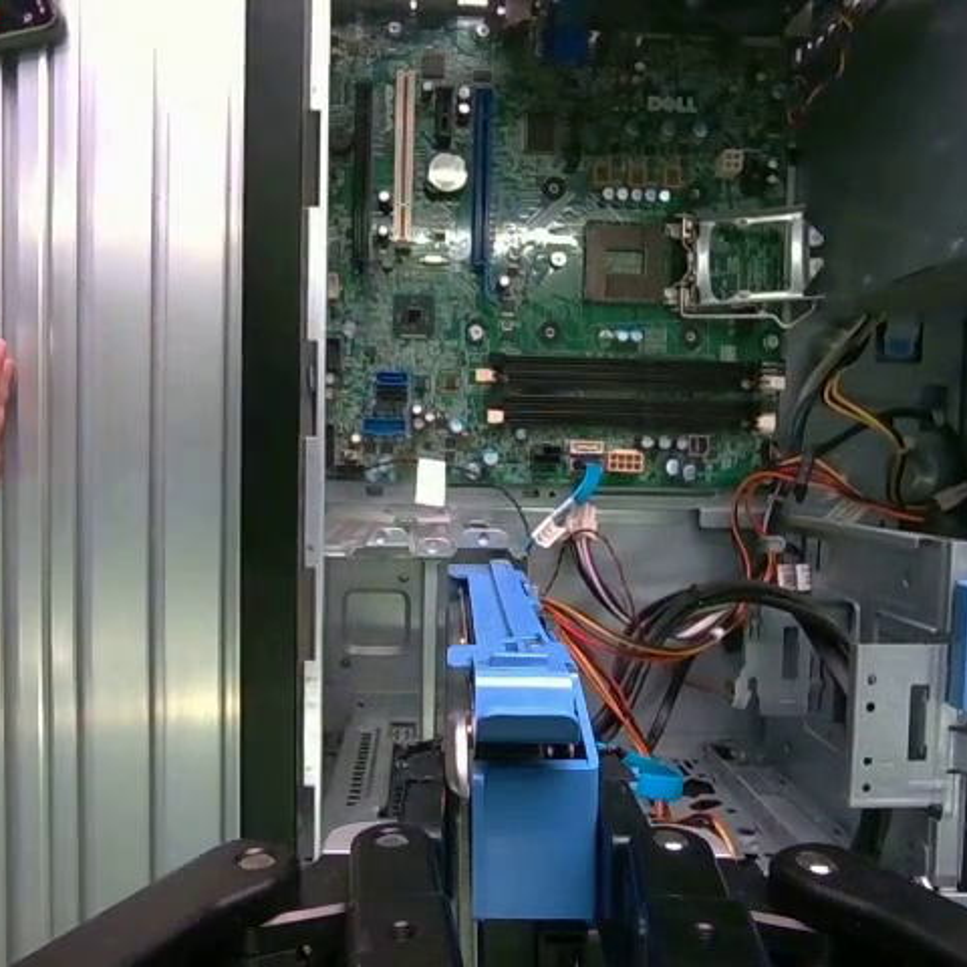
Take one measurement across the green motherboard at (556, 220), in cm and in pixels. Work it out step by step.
Real size ~ 22.0 cm
Edge pixels: (550, 483), (561, 64)
Size in pixels = sqrt((561 - 550)**2 + (483 - 64)**2) = 419 px
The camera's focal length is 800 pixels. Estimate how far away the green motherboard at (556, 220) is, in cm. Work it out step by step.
Distance = focal length * real size / size in pixels = 800 * 22.0 / 419 = 42.0 cm
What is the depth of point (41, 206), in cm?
42.5
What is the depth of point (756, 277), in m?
0.42
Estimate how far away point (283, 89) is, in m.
0.26
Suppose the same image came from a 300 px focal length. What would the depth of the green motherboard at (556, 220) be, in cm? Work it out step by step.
Distance = focal length * real size / size in pixels = 300 * 22.0 / 419 = 15.8 cm
